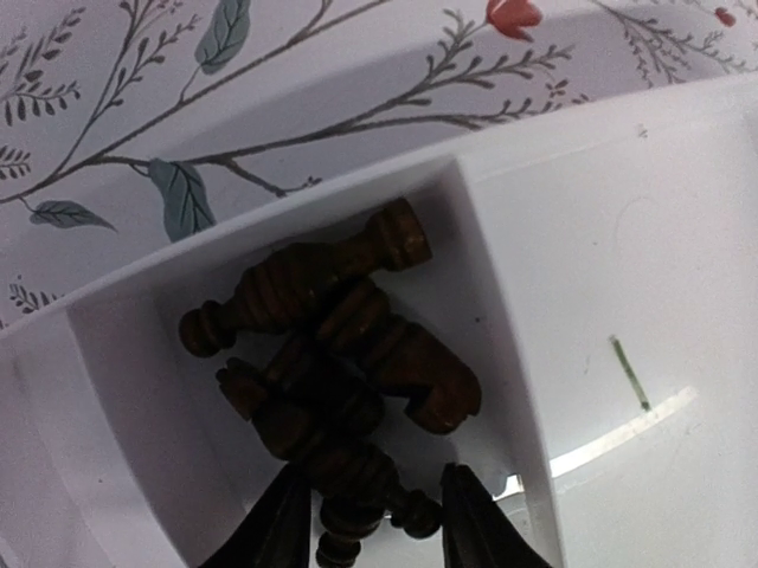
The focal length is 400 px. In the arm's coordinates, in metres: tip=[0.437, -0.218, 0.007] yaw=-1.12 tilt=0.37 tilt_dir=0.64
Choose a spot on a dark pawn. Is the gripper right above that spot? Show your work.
Dark pawn: pixel (344, 466)
Going straight down, the gripper lands at: (376, 482)
Error right in the image ≈ -0.006 m
Error up in the image ≈ 0.012 m
Image right, in the arm's axes = (cos(yaw), sin(yaw)) = (cos(-1.12), sin(-1.12)) = (0.436, -0.900)
Image up, in the arm's axes = (-sin(yaw), cos(yaw)) = (0.900, 0.436)
Move = error right × image right + error up × image up = -0.006 × (0.436, -0.900) + 0.012 × (0.900, 0.436) = (0.008, 0.011) m
Target = tip + move = (0.437, -0.218) + (0.008, 0.011) = (0.445, -0.207) m
Distance to move = √(0.008² + 0.011²) = 0.014 m
Lined up (within 0.02 m)? 0.014 < 0.02, so yes
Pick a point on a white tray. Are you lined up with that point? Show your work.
White tray: pixel (585, 225)
Going straight down, the gripper lands at: (376, 482)
Error right in the image ≈ 0.049 m
Error up in the image ≈ 0.064 m
Image right, in the arm's axes = (cos(yaw), sin(yaw)) = (cos(-1.12), sin(-1.12)) = (0.436, -0.900)
Image up, in the arm's axes = (-sin(yaw), cos(yaw)) = (0.900, 0.436)
Move = error right × image right + error up × image up = 0.049 × (0.436, -0.900) + 0.064 × (0.900, 0.436) = (0.079, -0.016) m
Target = tip + move = (0.437, -0.218) + (0.079, -0.016) = (0.516, -0.234) m
Distance to move = √(0.079² + (-0.016)²) = 0.081 m
Lined up (within 0.02 m)? 0.081 ≥ 0.02, so no
